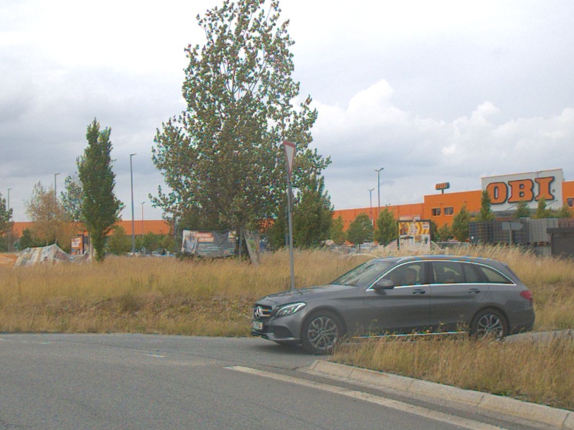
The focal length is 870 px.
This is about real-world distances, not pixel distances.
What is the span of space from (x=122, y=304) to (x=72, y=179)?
1068 inches

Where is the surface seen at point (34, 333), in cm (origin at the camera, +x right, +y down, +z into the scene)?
(-483, 216, 1651)

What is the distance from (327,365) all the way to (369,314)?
8.74 feet

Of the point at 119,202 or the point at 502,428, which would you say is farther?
the point at 119,202

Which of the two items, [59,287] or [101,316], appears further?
[59,287]

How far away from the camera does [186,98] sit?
34.1m

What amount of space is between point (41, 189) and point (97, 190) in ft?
94.3

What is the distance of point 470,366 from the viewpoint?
960 centimetres

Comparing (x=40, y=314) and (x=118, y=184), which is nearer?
(x=40, y=314)

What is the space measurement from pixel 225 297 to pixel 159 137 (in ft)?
51.6

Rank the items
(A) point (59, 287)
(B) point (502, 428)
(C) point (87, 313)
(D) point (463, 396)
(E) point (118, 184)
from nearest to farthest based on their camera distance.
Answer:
1. (B) point (502, 428)
2. (D) point (463, 396)
3. (C) point (87, 313)
4. (A) point (59, 287)
5. (E) point (118, 184)

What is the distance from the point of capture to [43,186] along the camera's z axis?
66.6 metres

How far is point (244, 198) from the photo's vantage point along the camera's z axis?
33079 mm

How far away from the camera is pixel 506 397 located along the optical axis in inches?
324

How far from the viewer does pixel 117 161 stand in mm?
46524

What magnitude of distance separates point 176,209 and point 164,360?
74.8ft

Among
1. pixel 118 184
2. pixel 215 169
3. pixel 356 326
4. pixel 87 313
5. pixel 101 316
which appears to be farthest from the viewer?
pixel 118 184

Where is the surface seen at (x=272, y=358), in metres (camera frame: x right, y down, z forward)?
(-0.20, 1.97, 12.52)

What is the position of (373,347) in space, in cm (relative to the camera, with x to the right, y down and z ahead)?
(107, 157, 1093)

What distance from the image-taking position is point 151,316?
19.8 meters

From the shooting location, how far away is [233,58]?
33.0 m

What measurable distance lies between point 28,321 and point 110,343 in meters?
3.67

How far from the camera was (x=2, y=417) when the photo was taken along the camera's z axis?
308 inches
